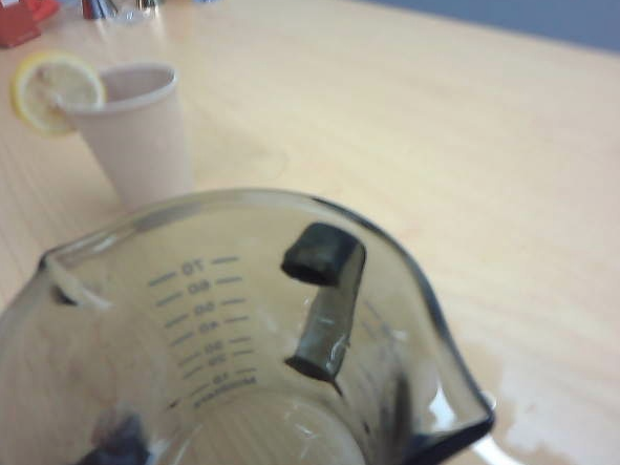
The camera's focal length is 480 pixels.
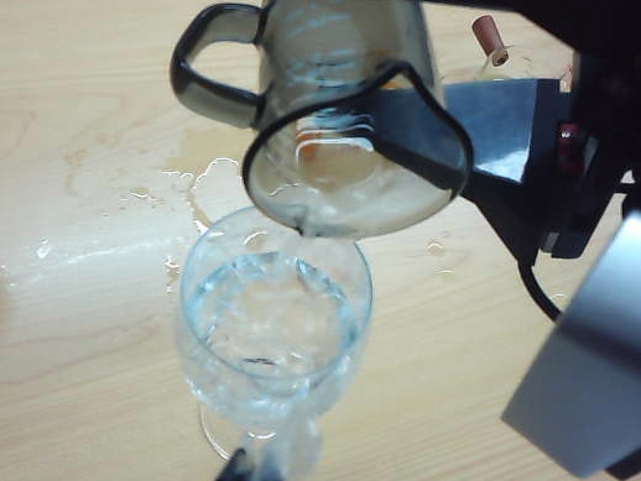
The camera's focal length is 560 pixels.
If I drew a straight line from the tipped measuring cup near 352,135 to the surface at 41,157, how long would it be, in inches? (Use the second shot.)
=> Somewhere around 14.1 inches.
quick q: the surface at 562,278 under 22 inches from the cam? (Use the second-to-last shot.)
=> yes
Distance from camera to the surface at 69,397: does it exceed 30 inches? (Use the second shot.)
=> no
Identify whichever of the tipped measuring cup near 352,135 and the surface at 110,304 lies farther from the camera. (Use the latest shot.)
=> The surface at 110,304.
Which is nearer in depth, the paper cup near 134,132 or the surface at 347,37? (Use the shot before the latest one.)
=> The paper cup near 134,132 is closer to the camera.
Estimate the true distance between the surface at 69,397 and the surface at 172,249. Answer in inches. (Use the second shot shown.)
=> Best guess: 4.7 inches.
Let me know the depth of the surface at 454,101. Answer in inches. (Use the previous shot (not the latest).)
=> 18.5 inches from the camera.
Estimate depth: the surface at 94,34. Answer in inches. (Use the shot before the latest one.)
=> I'd estimate 30.2 inches.
